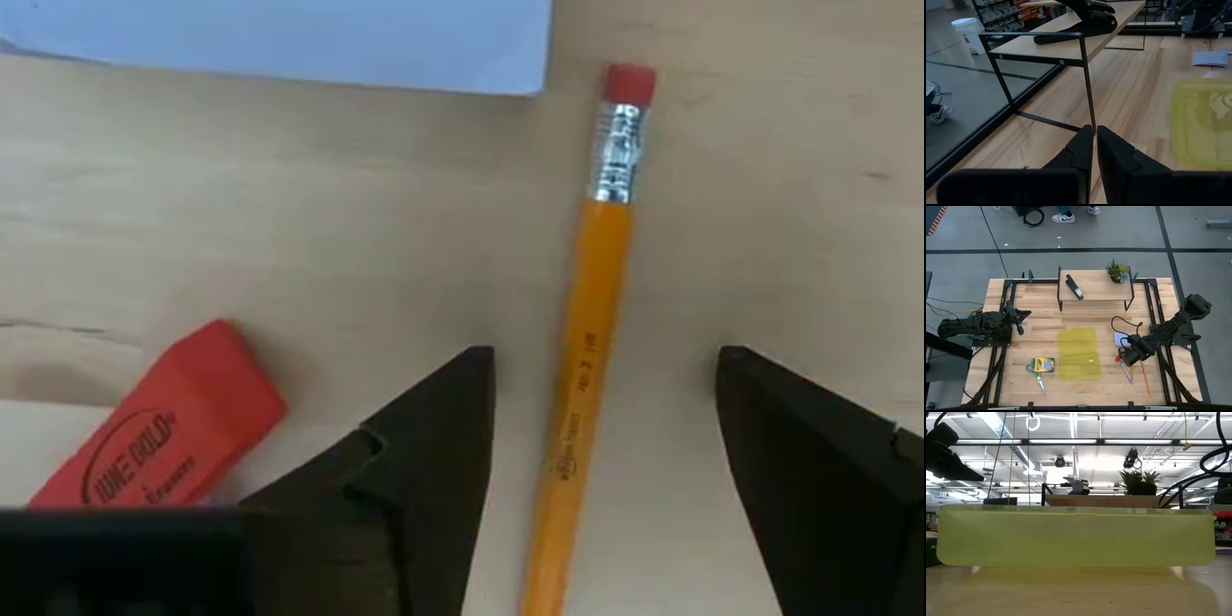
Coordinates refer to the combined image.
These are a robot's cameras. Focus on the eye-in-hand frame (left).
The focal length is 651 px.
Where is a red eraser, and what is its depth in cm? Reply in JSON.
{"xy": [161, 436], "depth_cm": 10.8}
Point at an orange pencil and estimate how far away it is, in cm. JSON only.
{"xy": [582, 377], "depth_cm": 10.9}
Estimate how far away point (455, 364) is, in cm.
9.6
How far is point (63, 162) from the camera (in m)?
0.105
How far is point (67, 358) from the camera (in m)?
0.113
